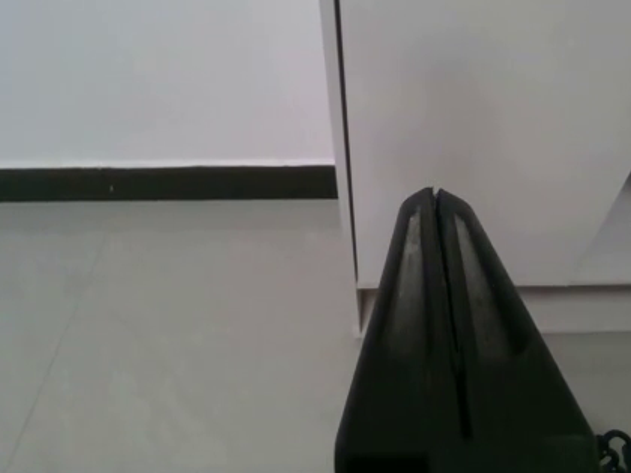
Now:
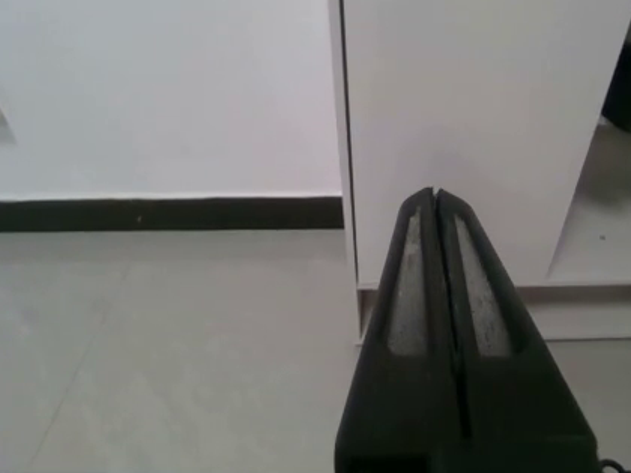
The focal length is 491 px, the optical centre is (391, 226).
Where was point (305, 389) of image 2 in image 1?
[299, 387]
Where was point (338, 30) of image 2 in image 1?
out of view
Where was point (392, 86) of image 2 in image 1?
[400, 67]
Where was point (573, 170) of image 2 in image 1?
[618, 167]
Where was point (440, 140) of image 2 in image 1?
[459, 132]
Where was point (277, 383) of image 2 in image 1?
[268, 380]
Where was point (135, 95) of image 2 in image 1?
[92, 50]
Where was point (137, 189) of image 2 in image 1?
[106, 156]
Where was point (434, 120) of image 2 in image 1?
[452, 109]
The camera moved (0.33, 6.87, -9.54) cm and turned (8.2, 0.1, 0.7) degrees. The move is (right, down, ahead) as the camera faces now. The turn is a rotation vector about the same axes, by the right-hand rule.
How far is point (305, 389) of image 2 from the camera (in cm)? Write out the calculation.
Same point in image 1: (299, 387)
Lens distortion: small
Without the rotation = (299, 387) rotated by (-8.2, -0.1, -0.7) degrees = (295, 471)
Parallax in y = 471 - 389 = 82 px
Pixels from centre = 471 - 226 = 245 px
Depth = (focal length · move down - pixels from centre · move ahead) / parallax = (491 · 6.87 - 245 · (-9.54)) / 82 = (3373.17 - (-2337.3)) / 82 = 5710.47 / 82 = 69.6 cm
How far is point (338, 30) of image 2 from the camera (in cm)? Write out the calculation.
Same point in image 1: out of view, so can't triangulate
Depth ≈ 42.0 cm
